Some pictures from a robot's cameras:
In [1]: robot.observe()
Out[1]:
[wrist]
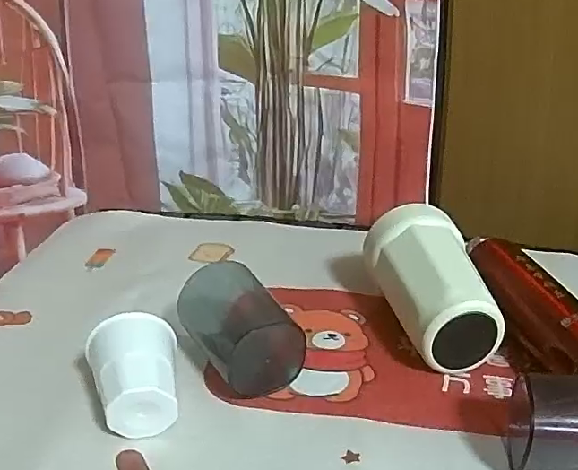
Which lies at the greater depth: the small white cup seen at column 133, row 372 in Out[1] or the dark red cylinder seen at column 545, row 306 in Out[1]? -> The dark red cylinder
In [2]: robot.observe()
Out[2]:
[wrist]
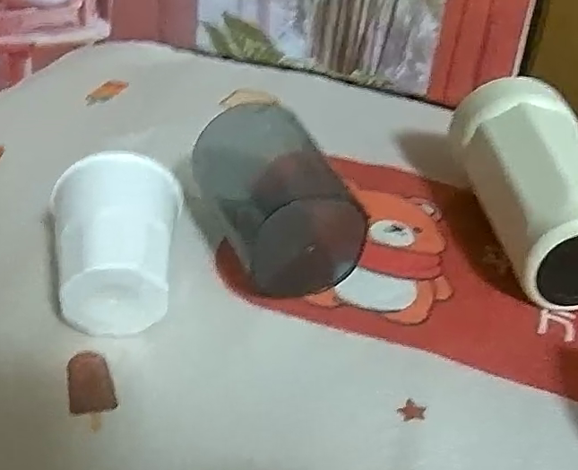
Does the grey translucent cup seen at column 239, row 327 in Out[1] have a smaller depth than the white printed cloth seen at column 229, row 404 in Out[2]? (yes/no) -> No
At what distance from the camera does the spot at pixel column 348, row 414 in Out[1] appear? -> Approximately 0.457 m
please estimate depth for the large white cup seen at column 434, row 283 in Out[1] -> Approximately 0.497 m
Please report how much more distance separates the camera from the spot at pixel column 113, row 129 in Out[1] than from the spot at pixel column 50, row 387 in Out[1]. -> Approximately 0.450 m
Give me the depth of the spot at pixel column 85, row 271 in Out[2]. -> Approximately 0.270 m
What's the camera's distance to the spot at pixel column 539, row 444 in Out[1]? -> Approximately 0.376 m
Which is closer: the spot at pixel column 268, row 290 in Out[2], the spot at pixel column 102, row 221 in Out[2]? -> The spot at pixel column 102, row 221 in Out[2]
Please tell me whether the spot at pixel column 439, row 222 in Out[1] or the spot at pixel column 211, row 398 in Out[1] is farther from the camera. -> The spot at pixel column 439, row 222 in Out[1]
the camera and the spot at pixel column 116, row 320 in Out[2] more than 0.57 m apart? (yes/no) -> No
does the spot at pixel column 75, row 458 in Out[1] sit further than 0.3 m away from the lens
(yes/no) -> Yes
